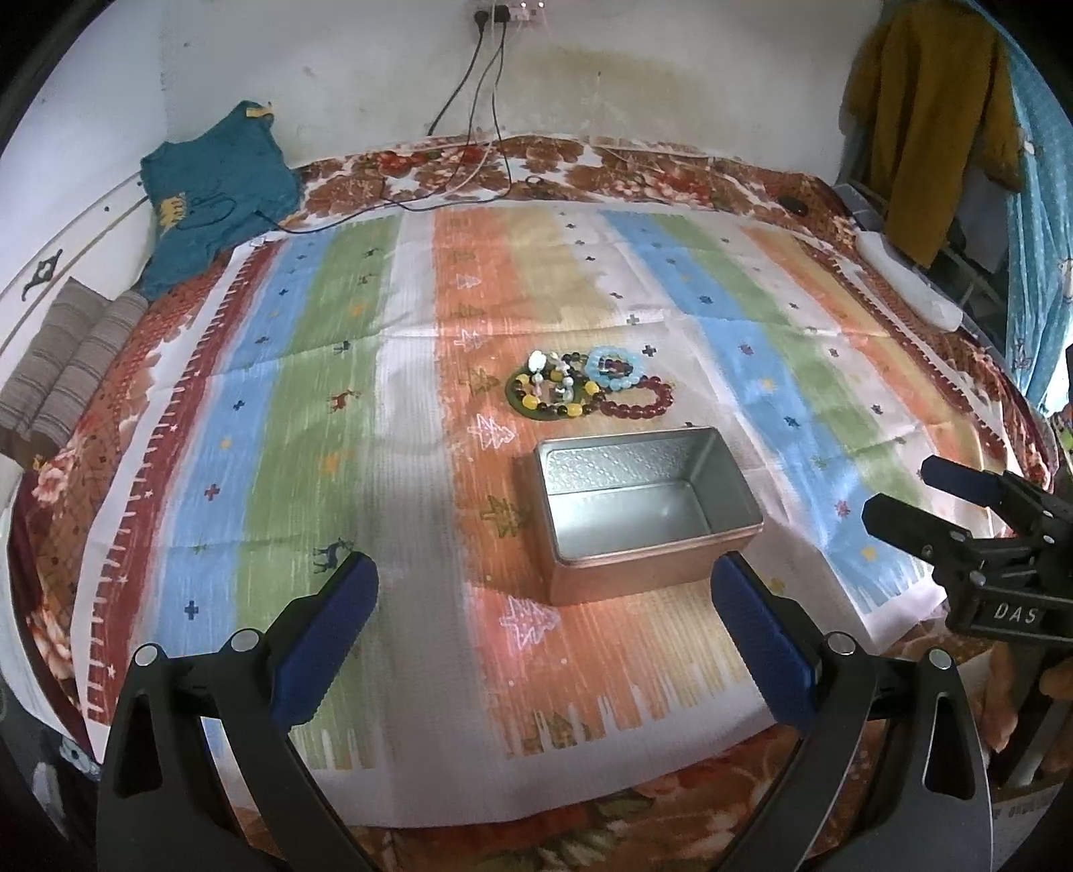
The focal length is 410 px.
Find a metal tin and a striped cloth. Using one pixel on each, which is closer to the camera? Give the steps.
Metal tin: at (643, 520), depth: about 31.2 cm
Striped cloth: at (336, 376), depth: about 38.6 cm
Compare the depths: 31.2 < 38.6
Answer: metal tin
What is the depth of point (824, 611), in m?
0.247
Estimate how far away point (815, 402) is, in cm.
43.1
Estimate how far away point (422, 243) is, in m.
0.574
